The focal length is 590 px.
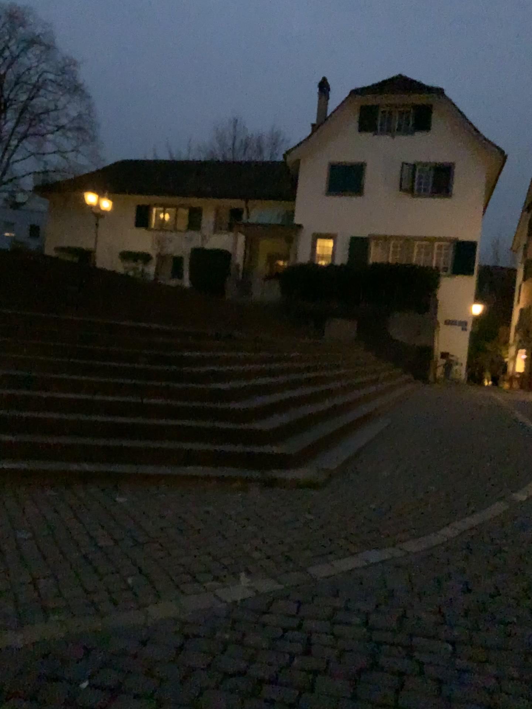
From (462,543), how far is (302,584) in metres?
1.47

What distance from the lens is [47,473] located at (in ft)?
15.0

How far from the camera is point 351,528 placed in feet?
13.5

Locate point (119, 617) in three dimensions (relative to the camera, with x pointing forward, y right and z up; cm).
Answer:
(270, -67, -124)

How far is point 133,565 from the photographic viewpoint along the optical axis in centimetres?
325

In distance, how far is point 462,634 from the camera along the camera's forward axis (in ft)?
9.07

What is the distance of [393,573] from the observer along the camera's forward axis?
3.43 metres

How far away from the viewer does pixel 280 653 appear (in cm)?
250

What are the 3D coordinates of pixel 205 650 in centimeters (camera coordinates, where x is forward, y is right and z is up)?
(248, -25, -128)

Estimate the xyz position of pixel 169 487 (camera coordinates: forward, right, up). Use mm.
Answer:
(4625, -750, -1100)

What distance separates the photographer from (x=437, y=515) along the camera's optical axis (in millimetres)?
4609

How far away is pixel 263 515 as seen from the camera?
4219 millimetres

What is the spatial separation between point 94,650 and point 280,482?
270 centimetres

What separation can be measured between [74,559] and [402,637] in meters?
1.76

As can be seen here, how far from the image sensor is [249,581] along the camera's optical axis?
3.18 m
